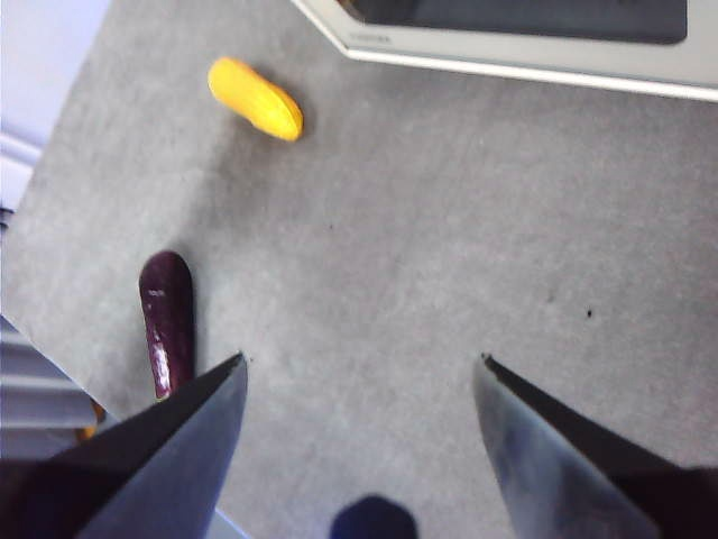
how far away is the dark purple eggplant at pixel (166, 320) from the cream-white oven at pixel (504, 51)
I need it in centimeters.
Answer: 35.2 centimeters
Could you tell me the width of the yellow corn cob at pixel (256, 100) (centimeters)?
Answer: 4.0 centimeters
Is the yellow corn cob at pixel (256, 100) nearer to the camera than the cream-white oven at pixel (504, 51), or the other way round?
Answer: the cream-white oven
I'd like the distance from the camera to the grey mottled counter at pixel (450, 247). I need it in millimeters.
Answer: 367 millimeters
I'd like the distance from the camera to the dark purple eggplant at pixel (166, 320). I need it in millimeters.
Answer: 457 millimeters
